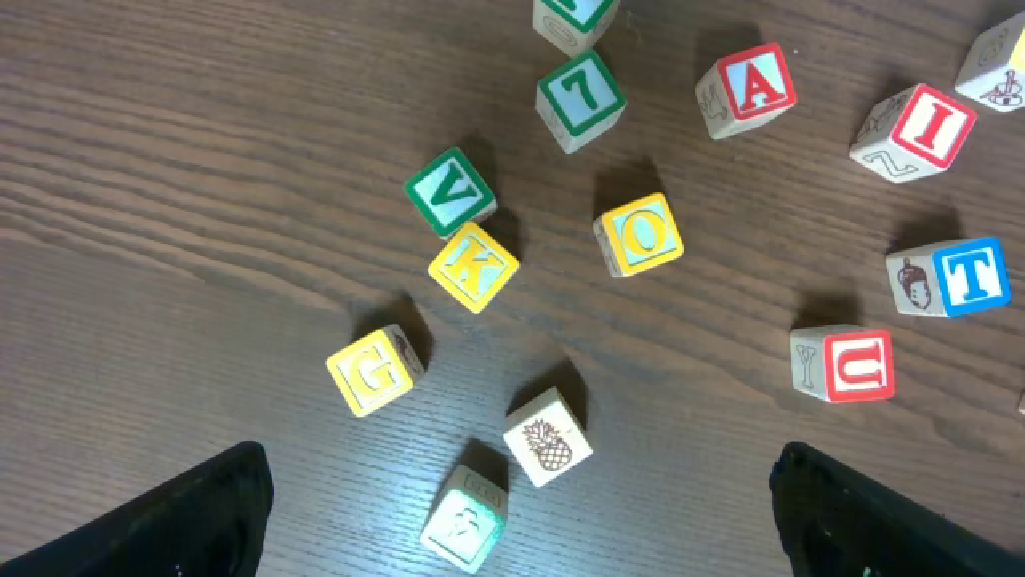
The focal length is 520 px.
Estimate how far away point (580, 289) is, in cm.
25.8
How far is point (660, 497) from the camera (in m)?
0.259
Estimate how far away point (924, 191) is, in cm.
25.6
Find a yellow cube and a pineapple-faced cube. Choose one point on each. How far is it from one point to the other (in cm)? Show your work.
Yellow cube: at (474, 265), depth: about 22.8 cm
Pineapple-faced cube: at (546, 439), depth: about 22.9 cm
Difference in the image plane: about 8.3 cm
Depth difference = 22.9 - 22.8 = 0.1 cm
Straight-line distance = sqrt(difference in the image plane^2 + depth difference^2) = sqrt(8.3^2 + 0.1^2) = 8.3 cm
